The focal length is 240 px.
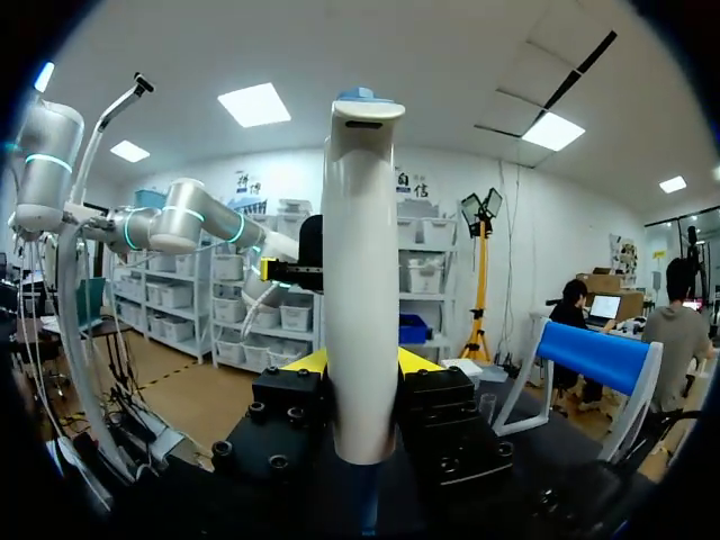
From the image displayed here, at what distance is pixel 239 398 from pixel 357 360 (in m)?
2.113

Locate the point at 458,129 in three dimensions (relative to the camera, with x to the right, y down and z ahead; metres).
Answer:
(0.979, -1.403, 2.070)

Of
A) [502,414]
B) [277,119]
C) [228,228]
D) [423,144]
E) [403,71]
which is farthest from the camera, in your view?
[423,144]

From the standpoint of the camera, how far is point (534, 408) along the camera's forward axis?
0.422m

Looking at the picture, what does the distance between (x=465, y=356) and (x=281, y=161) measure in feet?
9.492

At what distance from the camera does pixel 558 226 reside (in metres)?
2.417

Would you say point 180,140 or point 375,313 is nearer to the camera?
point 375,313

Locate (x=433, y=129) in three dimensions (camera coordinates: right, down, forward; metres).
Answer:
(0.724, -1.411, 2.150)

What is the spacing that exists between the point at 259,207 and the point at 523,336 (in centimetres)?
360.6

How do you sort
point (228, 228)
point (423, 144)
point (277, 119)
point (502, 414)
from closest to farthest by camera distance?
point (502, 414) < point (228, 228) < point (277, 119) < point (423, 144)

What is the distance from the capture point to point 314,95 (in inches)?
66.47

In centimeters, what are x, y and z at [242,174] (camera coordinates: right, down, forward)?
(-159.5, -115.6, 264.8)

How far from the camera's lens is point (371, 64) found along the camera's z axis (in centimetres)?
131.9

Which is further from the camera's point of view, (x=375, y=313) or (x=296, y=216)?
(x=296, y=216)

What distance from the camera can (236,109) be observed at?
1.712 m

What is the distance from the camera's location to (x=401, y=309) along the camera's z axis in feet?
8.128

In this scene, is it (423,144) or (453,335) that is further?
(423,144)

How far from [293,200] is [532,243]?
281.0cm

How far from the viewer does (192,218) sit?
1.498 feet

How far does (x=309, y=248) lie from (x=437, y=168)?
261.0 centimetres

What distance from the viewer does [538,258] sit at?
7.924ft

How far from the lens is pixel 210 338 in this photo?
2229 millimetres

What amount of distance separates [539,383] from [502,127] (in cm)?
263.2
